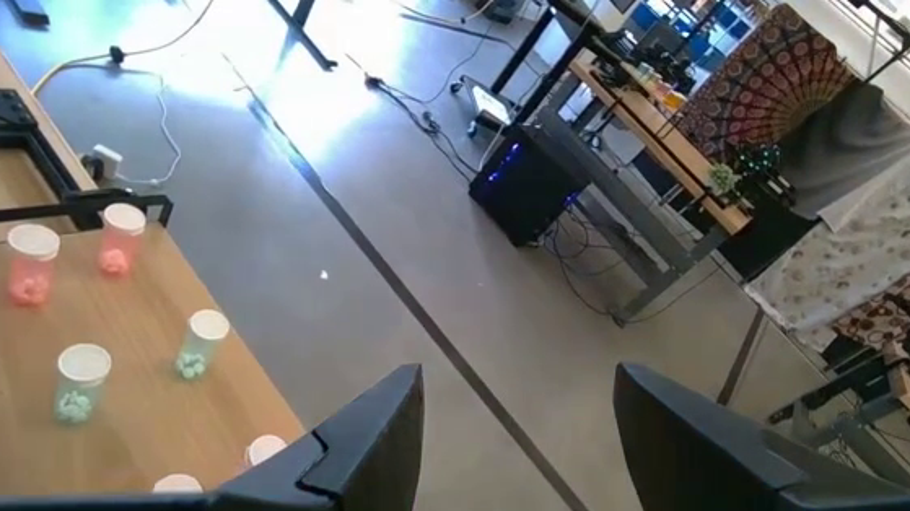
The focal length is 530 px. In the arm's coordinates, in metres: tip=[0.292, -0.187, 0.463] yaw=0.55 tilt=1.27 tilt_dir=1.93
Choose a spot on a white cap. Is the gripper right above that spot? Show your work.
White cap: pixel (35, 241)
Where the gripper would land: below the picture
Offset right in the picture ~ -0.195 m
Offset up in the picture ~ 0.211 m
Picture right, in the arm's axes = (cos(yaw), sin(yaw)) = (cos(0.55), sin(0.55)) = (0.853, 0.523)
Picture up, in the arm's axes = (-sin(yaw), cos(yaw)) = (-0.523, 0.853)
Move = offset right * picture right + offset up * picture up = -0.195 * (0.853, 0.523) + 0.211 * (-0.523, 0.853) = (-0.277, 0.078) m
New position = tip + move = (0.292, -0.187) + (-0.277, 0.078) = (0.015, -0.109) m
Distance to move = sqrt((-0.277)**2 + 0.078**2) = 0.288 m
Lined up (within 0.02 m)? 0.288 >= 0.02, so no
